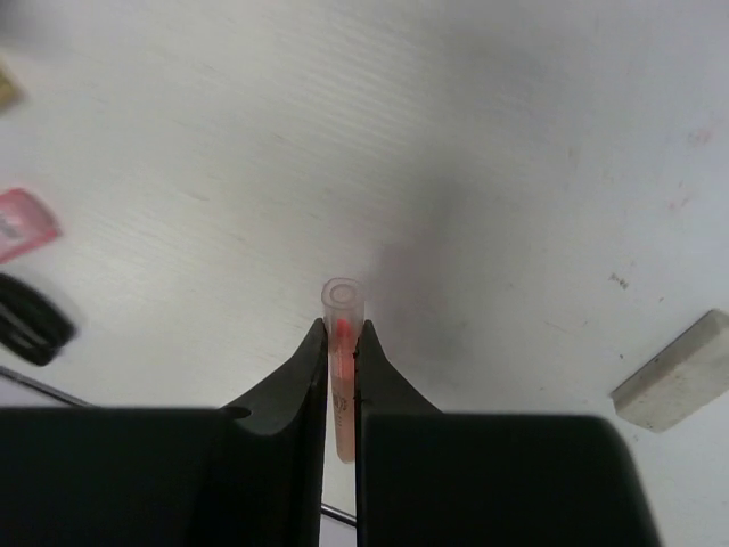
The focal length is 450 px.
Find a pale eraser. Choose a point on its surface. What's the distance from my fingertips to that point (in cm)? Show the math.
Where the fingertips would meet: pixel (345, 330), depth: about 14.9 cm
Pale eraser: pixel (687, 375), depth: about 15.8 cm
Forward = object depth - fingertip depth = 15.8 - 14.9 = 0.9 cm
Right of the fingertips: about 12.2 cm
Down from the fingertips: about 1.7 cm
Total distance = sqrt(forward^2 + right^2 + down^2) = sqrt(0.9^2 + 12.2^2 + 1.7^2) = 12.4 cm
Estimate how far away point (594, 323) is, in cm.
16.7
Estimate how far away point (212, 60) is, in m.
0.144
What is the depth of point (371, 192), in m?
0.158
